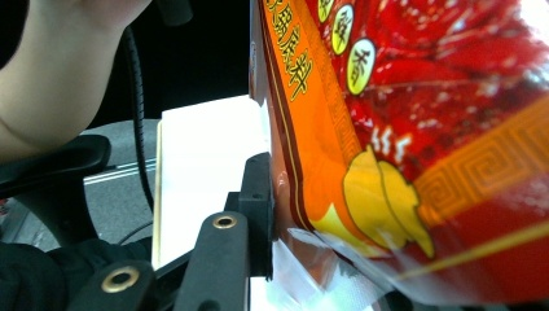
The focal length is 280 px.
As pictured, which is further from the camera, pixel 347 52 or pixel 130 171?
pixel 130 171

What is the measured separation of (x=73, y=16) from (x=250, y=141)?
0.267 metres

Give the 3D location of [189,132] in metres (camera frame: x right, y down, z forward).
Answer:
(-0.141, -0.038, 0.469)

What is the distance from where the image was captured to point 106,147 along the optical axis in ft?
1.470

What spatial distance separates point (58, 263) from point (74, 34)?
0.329 m

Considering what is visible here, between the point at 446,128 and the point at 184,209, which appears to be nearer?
the point at 446,128

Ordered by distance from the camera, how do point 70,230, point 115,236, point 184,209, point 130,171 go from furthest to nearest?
point 130,171 → point 115,236 → point 70,230 → point 184,209

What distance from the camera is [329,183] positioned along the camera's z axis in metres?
0.062

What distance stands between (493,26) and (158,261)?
0.342m

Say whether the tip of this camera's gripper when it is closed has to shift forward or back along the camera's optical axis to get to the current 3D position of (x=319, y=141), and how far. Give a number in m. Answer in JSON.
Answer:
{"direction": "back", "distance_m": 0.045}

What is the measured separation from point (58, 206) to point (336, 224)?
54.5 cm

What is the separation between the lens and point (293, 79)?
0.266 feet

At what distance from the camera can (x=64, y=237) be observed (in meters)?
0.502

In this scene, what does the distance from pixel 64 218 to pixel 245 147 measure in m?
0.339

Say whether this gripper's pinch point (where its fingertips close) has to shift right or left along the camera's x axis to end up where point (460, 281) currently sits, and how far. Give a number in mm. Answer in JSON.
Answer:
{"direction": "right", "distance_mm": 19}

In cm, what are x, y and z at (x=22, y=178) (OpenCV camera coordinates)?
(-35.6, 3.2, 39.6)

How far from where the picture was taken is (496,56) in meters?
0.034

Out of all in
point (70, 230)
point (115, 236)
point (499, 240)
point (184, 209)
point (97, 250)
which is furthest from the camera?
point (115, 236)

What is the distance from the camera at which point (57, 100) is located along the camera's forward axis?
28.6 centimetres

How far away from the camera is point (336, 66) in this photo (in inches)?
2.51

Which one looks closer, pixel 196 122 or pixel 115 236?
pixel 196 122

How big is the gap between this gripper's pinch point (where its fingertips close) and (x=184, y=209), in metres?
0.280

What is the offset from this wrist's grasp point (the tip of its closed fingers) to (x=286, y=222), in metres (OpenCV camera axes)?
(-0.005, 0.013, -0.029)

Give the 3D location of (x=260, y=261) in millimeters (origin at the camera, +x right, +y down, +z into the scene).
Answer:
(-4, 33, 87)

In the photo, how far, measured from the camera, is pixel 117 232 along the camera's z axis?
1159 mm

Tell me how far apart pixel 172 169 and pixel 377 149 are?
39.8cm

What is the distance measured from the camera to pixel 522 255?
34 mm
